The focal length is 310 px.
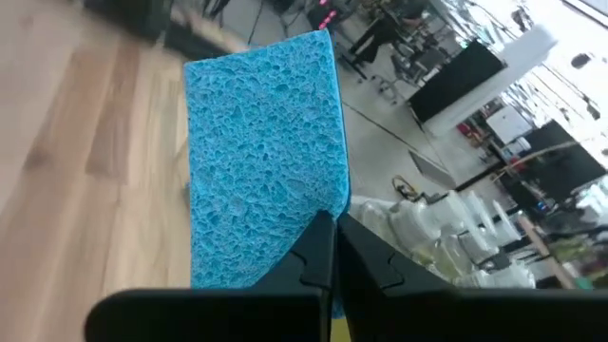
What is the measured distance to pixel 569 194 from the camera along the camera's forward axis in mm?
2787

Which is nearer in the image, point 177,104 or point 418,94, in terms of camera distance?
point 177,104

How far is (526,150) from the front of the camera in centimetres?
316.1

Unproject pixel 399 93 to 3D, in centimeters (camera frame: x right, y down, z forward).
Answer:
(155.7, -126.3, 498.8)

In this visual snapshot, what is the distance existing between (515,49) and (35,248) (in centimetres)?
526.5

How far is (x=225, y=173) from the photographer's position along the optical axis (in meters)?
0.12

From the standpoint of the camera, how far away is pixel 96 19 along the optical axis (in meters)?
0.44

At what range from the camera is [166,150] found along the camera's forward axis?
38.2 centimetres

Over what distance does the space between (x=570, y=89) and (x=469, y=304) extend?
534.4cm

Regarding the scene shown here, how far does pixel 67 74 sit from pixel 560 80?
5.31 m

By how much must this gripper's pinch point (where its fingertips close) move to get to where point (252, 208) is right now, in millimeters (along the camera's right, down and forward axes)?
(-30, -5, 10)

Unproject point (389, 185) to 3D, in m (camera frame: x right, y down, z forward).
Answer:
(0.953, 0.146, 3.390)

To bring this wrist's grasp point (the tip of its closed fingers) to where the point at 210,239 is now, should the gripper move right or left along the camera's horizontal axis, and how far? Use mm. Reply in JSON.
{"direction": "left", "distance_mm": 46}

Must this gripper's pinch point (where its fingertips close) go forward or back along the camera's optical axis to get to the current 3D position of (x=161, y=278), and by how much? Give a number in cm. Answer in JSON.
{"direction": "forward", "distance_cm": 18.0}

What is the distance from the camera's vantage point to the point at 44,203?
0.853 feet

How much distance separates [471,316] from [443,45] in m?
5.41

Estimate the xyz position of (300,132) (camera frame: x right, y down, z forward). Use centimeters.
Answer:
(-0.1, -1.5, 11.9)

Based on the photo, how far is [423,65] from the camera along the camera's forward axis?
4.78 m

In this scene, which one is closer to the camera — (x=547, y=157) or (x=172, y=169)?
(x=172, y=169)

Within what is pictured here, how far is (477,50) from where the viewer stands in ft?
14.41

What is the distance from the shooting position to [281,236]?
114mm

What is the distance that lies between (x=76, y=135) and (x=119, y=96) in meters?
0.09

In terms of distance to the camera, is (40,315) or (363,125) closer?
(40,315)

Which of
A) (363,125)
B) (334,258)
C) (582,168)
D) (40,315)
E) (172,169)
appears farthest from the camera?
(363,125)

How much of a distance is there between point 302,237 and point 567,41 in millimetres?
5481

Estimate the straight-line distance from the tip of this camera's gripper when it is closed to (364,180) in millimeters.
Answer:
3037

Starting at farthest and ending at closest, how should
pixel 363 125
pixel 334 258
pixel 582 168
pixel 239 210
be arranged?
1. pixel 363 125
2. pixel 582 168
3. pixel 239 210
4. pixel 334 258
